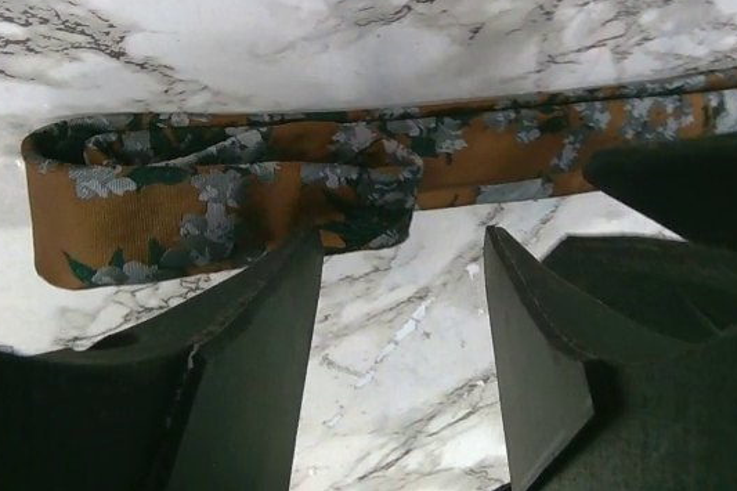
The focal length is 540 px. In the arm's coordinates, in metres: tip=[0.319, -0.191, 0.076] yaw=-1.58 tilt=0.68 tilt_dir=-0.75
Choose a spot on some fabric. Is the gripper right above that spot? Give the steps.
Fabric: pixel (151, 197)
Where the gripper would land: (378, 213)
Gap right in the image ≈ -0.059 m
Gap up in the image ≈ 0.016 m
Image right, in the arm's axes = (cos(yaw), sin(yaw)) = (cos(-1.58), sin(-1.58)) = (-0.009, -1.000)
Image up, in the arm's axes = (-sin(yaw), cos(yaw)) = (1.000, -0.009)
Move = gap right · image right + gap up · image up = -0.059 · (-0.009, -1.000) + 0.016 · (1.000, -0.009) = (0.017, 0.059) m
Goal = tip + move = (0.319, -0.191) + (0.017, 0.059) = (0.336, -0.132) m
Length of the move = √(0.017² + 0.059²) = 0.061 m
Lined up (within 0.02 m)? 0.061 ≥ 0.02, so no
